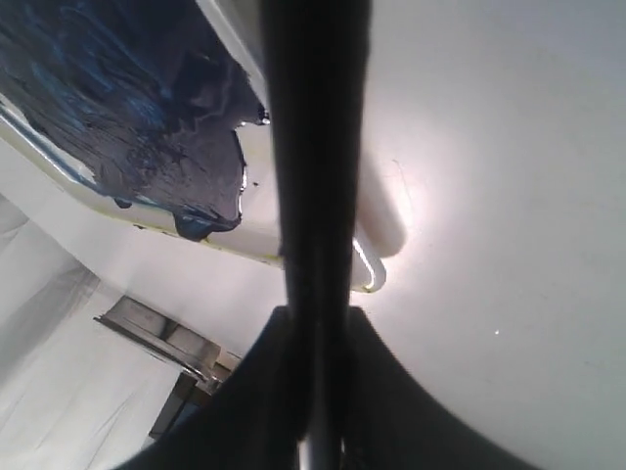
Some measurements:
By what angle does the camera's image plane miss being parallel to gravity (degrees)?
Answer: 22 deg
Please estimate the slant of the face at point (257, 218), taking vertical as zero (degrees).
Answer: 89 deg
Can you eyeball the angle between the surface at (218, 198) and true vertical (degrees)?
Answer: 89 deg
